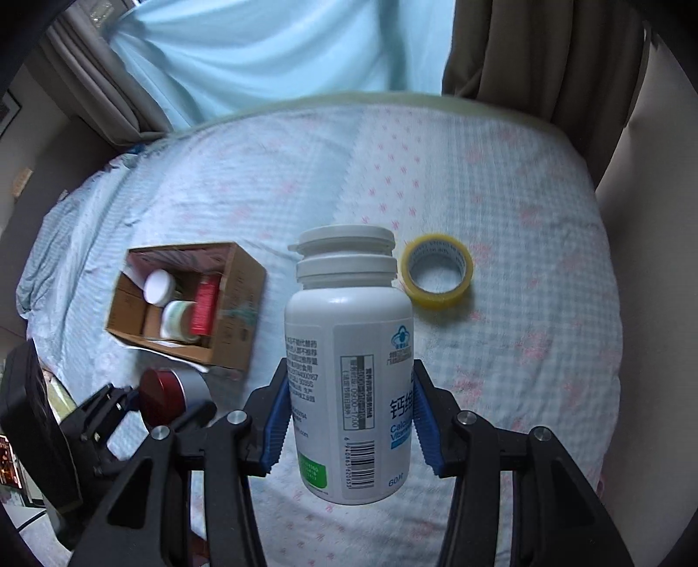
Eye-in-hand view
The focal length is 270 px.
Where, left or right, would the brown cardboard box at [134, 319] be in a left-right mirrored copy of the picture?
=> right
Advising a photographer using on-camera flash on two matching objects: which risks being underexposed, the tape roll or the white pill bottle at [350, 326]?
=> the tape roll
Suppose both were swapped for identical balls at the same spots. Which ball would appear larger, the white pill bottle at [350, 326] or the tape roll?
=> the white pill bottle
